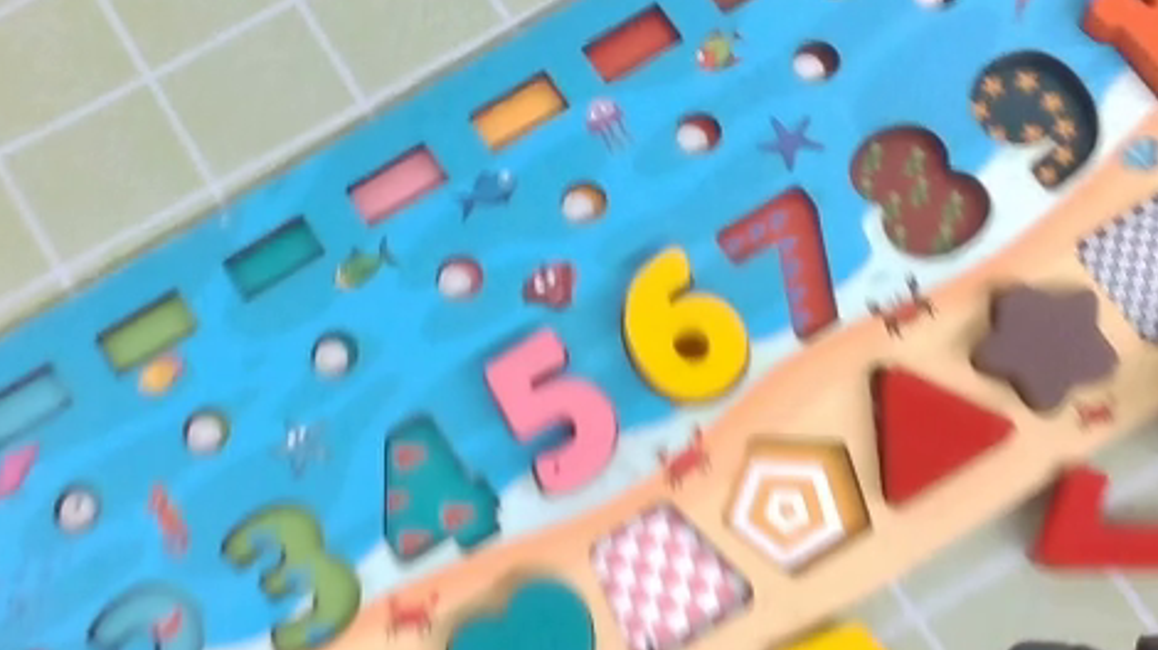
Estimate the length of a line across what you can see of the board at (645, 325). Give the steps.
Real size ≈ 17.8 cm
Endpoints: (486, 56), (821, 621)
Apparent size = √((821 − 486)² + (621 − 56)²) = 657 px
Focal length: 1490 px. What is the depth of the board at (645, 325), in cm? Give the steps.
Distance = focal length × real size ÷ apparent size = 1490 × 17.8 ÷ 657 = 40.4 cm
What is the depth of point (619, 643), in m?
0.369
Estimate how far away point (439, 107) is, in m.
0.414
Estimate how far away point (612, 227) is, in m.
0.402
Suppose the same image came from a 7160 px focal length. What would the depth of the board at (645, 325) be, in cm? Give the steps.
Distance = focal length × real size ÷ apparent size = 7160 × 17.8 ÷ 657 = 194.0 cm
